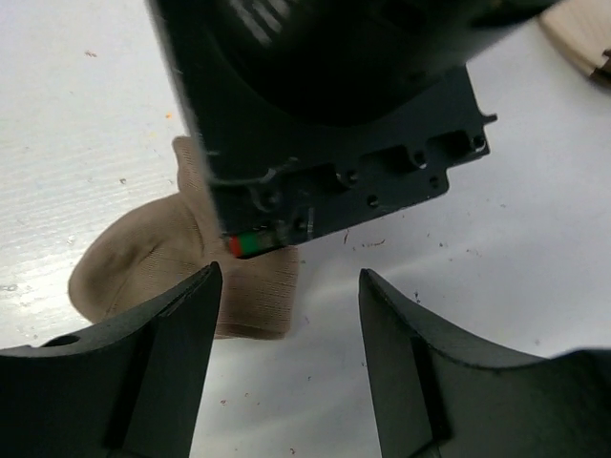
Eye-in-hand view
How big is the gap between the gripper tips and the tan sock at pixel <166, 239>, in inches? It measures 3.0 inches.
